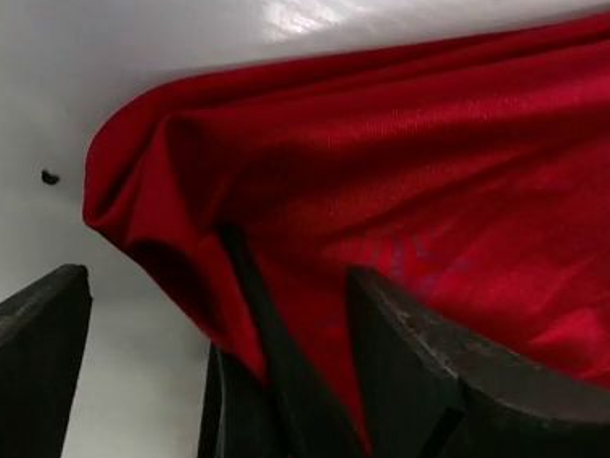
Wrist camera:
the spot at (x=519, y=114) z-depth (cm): 17
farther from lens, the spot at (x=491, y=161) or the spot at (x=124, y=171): spot at (x=491, y=161)
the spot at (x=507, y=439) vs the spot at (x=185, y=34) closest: spot at (x=507, y=439)
